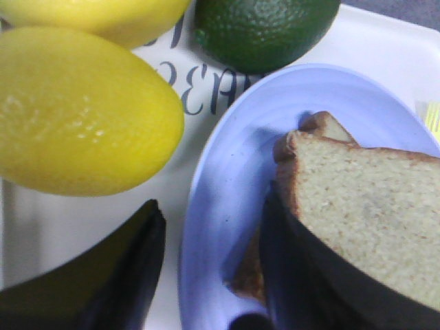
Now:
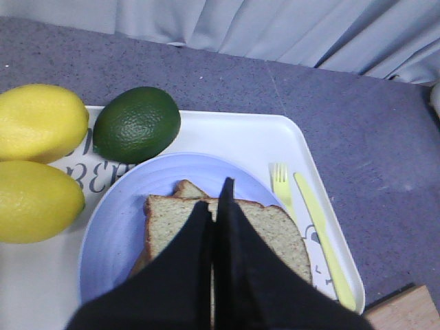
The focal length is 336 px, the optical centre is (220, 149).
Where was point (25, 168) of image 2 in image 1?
[94, 49]
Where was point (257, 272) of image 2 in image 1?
on the gripper
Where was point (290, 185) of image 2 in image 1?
out of view
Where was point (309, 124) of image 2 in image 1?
out of view
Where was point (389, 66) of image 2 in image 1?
out of view
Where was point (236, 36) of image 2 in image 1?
out of view
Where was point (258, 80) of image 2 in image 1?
out of view
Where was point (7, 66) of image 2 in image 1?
out of view
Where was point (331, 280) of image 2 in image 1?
out of view
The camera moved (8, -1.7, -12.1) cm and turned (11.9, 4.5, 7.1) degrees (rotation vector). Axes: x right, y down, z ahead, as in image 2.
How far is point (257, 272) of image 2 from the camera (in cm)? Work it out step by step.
In image 1: it moves with the camera, so can't triangulate
Depth by eye ~ 7.5 cm
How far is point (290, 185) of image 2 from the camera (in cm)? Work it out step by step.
In image 1: out of view, so can't triangulate
Depth by eye ~ 43.2 cm
